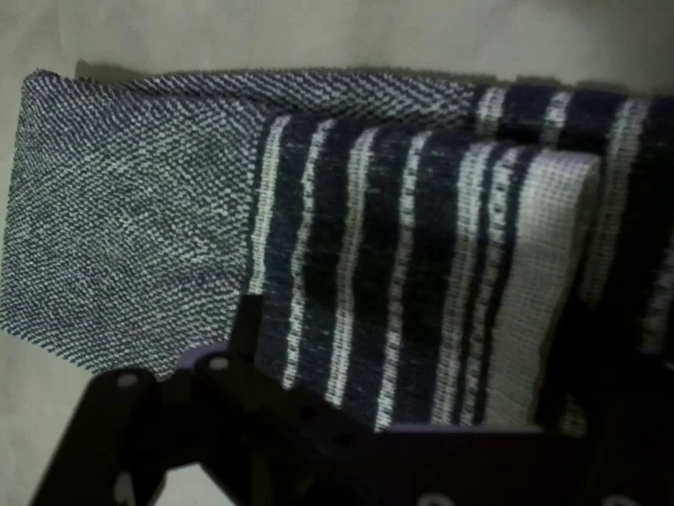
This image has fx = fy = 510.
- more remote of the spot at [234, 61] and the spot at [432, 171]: spot at [234, 61]
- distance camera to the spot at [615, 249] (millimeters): 149
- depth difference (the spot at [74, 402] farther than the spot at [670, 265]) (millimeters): 200
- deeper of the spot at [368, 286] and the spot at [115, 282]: spot at [115, 282]
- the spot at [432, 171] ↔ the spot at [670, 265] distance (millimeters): 69
